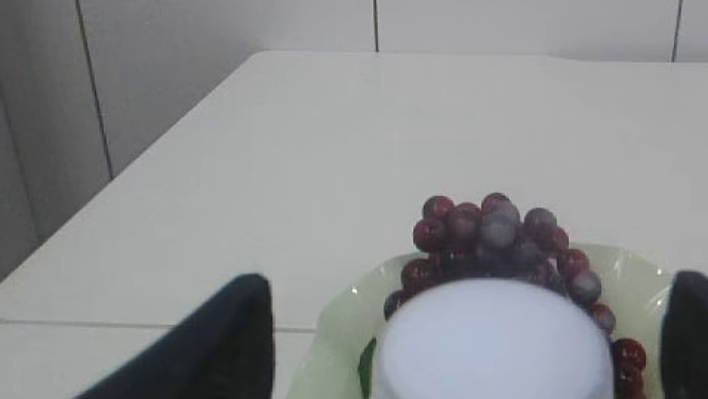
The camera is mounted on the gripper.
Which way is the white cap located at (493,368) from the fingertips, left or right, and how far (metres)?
0.004 metres right.
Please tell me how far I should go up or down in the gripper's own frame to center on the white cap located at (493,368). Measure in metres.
0.004 metres down.
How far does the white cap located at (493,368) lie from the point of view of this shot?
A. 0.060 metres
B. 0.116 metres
B. 0.116 metres
